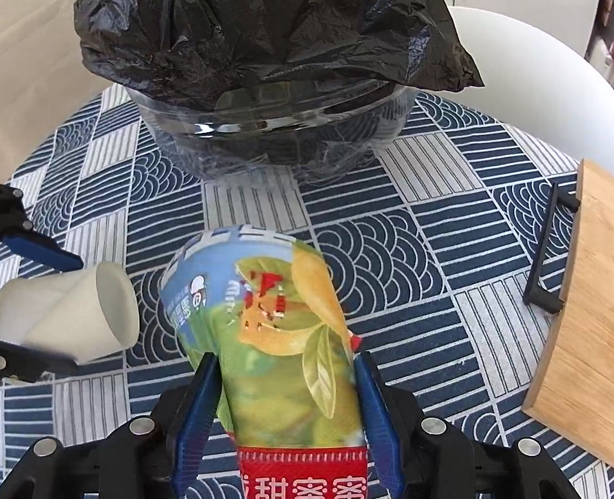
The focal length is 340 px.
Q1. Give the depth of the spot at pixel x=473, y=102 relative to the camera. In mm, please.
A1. about 400 mm

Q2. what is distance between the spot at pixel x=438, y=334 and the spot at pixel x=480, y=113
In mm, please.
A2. about 247 mm

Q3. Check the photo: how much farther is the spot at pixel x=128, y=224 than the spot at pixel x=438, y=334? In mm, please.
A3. about 73 mm

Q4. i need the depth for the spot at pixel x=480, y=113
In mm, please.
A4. about 304 mm

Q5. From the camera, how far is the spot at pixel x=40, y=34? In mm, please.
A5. about 396 mm

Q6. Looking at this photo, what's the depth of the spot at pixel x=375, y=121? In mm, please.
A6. about 213 mm

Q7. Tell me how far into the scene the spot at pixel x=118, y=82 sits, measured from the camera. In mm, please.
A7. about 164 mm

